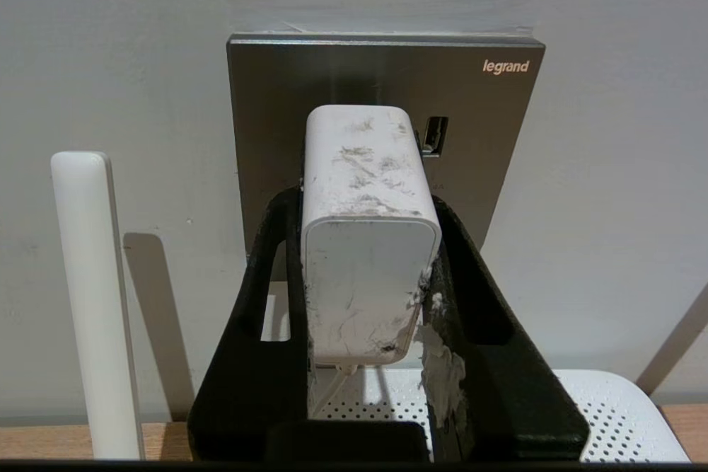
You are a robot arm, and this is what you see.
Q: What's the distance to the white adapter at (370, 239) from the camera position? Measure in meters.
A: 0.10 m
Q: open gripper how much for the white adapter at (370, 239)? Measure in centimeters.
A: 3 cm
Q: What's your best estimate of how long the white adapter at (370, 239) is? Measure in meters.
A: 0.07 m
